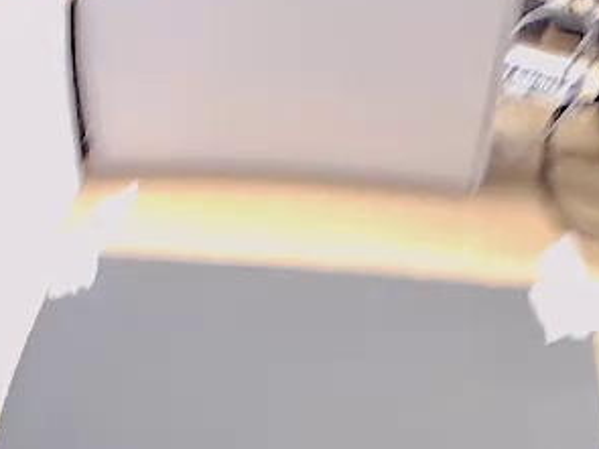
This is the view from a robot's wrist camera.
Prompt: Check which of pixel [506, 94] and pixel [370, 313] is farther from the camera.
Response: Pixel [506, 94]

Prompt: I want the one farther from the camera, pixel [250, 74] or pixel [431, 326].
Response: Pixel [250, 74]

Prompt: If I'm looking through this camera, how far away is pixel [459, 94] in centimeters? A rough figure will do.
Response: Approximately 38 cm

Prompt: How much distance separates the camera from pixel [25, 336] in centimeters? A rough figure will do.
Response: Approximately 36 cm

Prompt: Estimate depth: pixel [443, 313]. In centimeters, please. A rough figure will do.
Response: Approximately 35 cm

